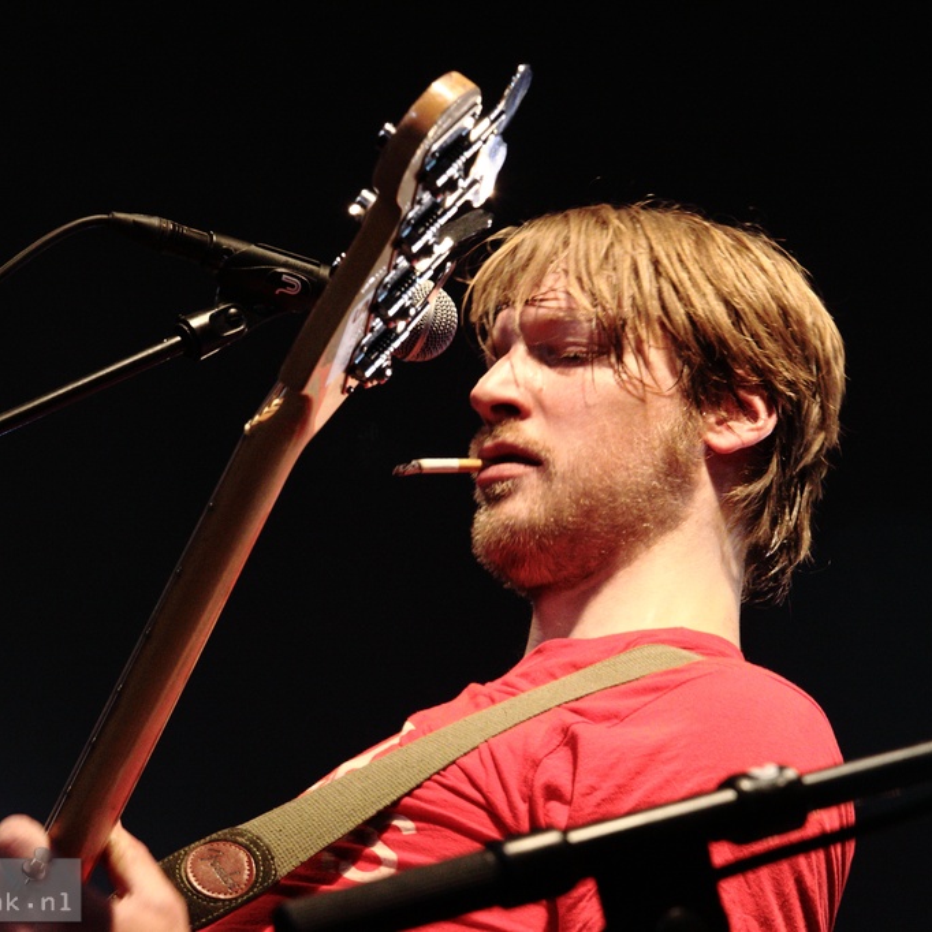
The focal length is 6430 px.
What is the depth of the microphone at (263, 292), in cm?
326.8
